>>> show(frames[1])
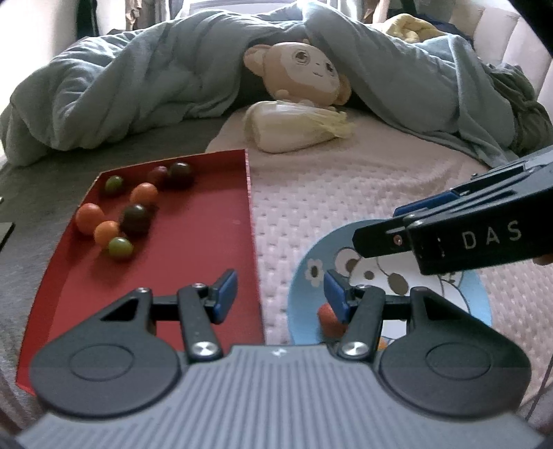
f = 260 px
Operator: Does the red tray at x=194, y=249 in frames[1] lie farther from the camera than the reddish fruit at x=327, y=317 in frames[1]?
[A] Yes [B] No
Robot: [A] Yes
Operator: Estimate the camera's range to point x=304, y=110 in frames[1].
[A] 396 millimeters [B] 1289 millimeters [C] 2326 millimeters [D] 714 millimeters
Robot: [A] 396 millimeters
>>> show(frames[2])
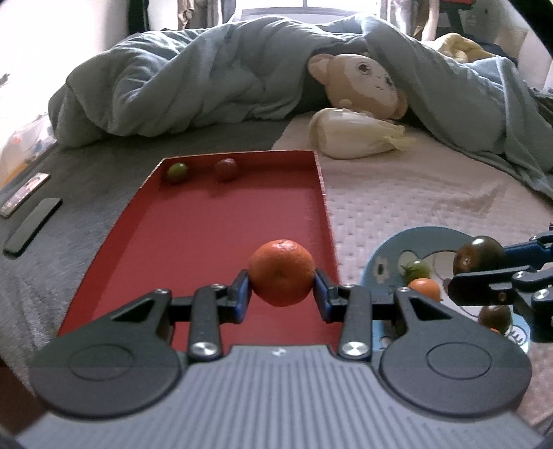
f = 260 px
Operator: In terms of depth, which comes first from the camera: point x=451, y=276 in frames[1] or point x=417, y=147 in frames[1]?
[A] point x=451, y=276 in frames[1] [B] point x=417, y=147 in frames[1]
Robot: [A] point x=451, y=276 in frames[1]
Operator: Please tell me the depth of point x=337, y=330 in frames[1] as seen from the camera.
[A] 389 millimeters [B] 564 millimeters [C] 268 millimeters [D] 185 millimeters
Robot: [D] 185 millimeters
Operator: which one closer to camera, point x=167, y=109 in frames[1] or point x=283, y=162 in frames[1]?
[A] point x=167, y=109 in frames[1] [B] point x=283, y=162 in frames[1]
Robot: [B] point x=283, y=162 in frames[1]
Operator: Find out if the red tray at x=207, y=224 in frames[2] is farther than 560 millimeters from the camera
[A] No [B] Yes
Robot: [A] No
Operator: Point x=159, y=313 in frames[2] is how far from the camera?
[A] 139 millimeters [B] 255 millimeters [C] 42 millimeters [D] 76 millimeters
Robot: [D] 76 millimeters
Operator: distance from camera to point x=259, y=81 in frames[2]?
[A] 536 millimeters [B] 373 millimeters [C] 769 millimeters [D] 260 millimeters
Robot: [A] 536 millimeters
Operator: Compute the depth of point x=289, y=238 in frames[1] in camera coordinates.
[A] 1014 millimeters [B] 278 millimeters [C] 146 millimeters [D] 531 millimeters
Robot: [B] 278 millimeters
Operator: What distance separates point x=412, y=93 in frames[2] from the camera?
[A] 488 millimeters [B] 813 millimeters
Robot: [A] 488 millimeters
